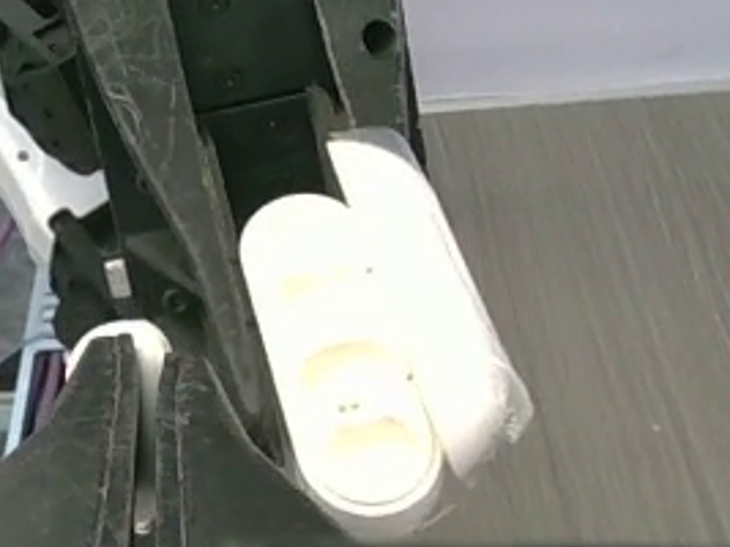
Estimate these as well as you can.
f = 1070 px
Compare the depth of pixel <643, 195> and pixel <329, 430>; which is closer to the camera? pixel <329, 430>
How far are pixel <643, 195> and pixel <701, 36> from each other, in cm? 19.1 cm
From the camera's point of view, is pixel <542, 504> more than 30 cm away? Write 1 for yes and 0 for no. 1
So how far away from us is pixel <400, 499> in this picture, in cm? 17.3 cm
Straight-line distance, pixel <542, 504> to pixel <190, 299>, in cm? 35.5 cm
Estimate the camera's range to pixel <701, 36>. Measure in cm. 82.7 cm
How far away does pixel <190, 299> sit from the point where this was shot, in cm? 23.4 cm
